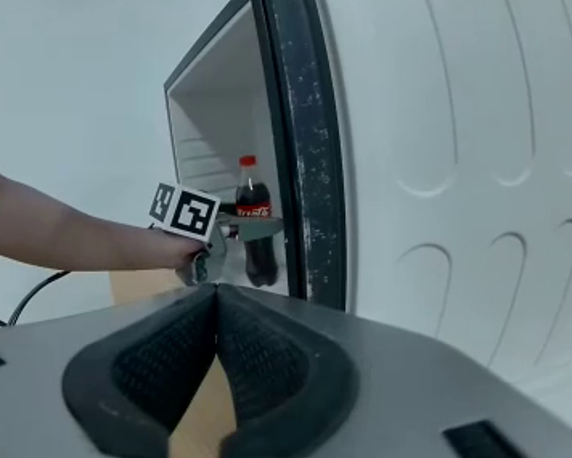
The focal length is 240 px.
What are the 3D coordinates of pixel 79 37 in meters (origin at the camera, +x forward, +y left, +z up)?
(0.503, 0.756, 0.702)

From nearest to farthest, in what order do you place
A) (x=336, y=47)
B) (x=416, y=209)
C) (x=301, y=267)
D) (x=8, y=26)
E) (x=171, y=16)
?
(x=336, y=47) < (x=416, y=209) < (x=301, y=267) < (x=8, y=26) < (x=171, y=16)

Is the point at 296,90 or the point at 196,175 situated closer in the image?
the point at 296,90

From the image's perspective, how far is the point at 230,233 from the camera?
37.5 centimetres

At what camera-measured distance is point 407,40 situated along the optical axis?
0.111 m

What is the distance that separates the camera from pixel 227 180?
0.543 meters

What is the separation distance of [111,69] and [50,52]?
260mm

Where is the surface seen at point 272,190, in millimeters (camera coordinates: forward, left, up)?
(580, 31, 90)

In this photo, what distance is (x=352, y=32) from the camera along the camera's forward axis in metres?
0.110

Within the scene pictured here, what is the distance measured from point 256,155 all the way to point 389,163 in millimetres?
474

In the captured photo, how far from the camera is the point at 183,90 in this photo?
15.49 inches

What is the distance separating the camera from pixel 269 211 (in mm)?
427

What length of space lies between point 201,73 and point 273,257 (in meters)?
0.363

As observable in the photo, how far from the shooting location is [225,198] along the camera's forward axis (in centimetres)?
55.4

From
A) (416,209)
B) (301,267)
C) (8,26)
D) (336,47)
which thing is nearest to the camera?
(336,47)

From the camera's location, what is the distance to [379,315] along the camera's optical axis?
180mm

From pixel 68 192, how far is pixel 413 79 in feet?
3.336

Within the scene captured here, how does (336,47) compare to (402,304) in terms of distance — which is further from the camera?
(402,304)

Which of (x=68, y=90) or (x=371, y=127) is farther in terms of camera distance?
(x=68, y=90)

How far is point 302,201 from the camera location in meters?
0.143

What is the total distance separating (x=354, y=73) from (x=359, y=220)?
0.085m

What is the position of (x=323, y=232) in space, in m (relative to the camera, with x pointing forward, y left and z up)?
(0.150, -0.022, -0.002)

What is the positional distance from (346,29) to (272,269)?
0.424 metres
